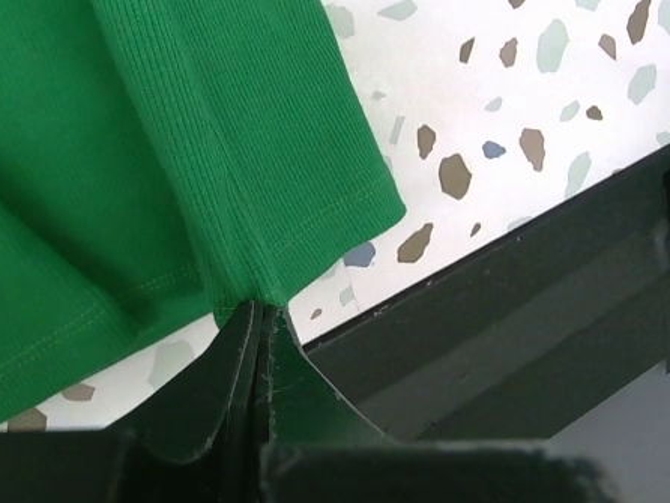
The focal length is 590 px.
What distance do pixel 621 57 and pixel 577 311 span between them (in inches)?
4.54

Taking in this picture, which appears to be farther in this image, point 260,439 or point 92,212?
point 92,212

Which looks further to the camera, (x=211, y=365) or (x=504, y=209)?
(x=504, y=209)

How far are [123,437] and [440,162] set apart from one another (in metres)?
0.204

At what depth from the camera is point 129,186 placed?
165 millimetres

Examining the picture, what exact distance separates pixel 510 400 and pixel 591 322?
0.056 metres

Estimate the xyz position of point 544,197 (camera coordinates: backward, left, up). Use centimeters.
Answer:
(-25.8, -9.0, 2.4)

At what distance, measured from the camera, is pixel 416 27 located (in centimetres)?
20.6

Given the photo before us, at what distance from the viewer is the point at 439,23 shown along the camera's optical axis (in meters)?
0.209

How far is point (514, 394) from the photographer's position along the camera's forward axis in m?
0.278

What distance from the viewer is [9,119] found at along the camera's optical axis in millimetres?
149

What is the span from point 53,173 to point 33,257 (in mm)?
24

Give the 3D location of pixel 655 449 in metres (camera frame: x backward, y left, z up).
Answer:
(-0.345, -0.179, -0.111)

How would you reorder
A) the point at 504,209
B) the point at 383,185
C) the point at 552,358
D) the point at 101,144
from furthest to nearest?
the point at 552,358 → the point at 504,209 → the point at 383,185 → the point at 101,144

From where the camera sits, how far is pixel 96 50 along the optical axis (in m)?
0.152

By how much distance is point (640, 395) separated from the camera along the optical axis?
323 mm

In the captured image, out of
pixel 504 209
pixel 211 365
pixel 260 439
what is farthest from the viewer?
pixel 504 209

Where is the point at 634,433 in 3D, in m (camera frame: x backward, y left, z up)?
(-0.330, -0.161, -0.098)

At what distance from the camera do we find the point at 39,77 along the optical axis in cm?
14.9

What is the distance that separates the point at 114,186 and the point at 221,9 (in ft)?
0.194

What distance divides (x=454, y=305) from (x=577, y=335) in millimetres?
78

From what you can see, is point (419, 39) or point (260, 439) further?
point (419, 39)

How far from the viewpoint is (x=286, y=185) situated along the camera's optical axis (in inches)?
6.94
